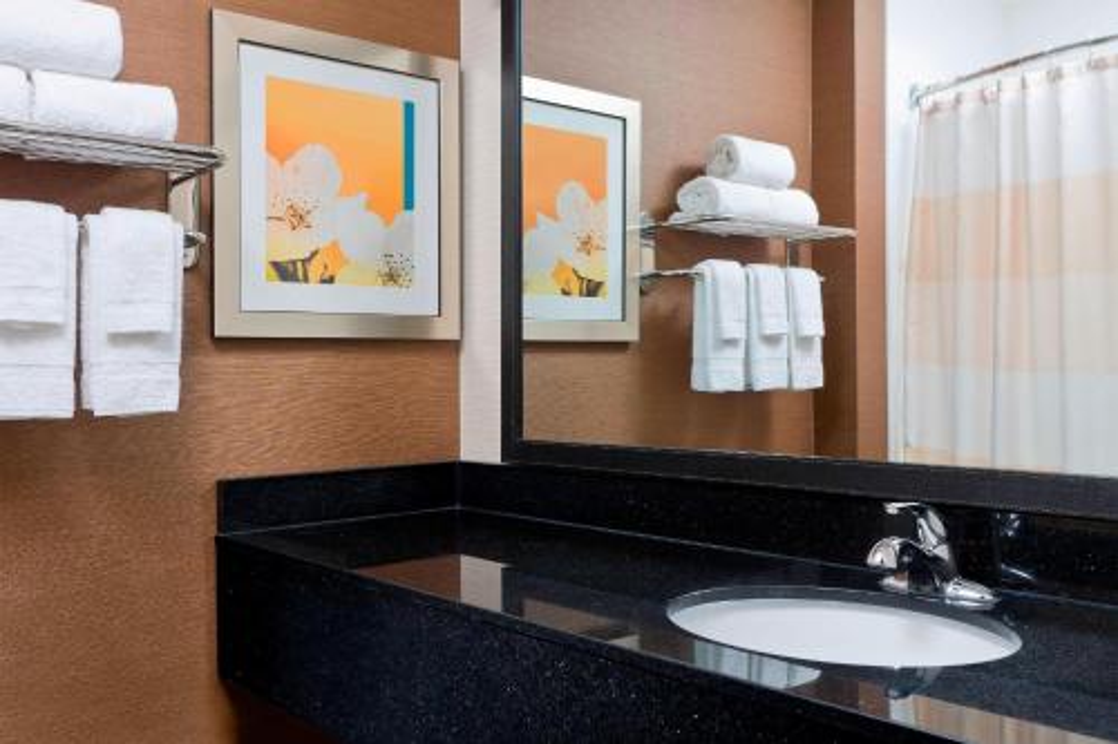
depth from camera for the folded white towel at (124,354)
approx. 2.499 meters
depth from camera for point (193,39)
approx. 2.734 meters
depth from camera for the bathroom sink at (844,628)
approx. 2.341 meters
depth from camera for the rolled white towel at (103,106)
approx. 2.460 meters
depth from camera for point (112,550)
approx. 2.655 meters
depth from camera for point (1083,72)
approx. 2.242 meters
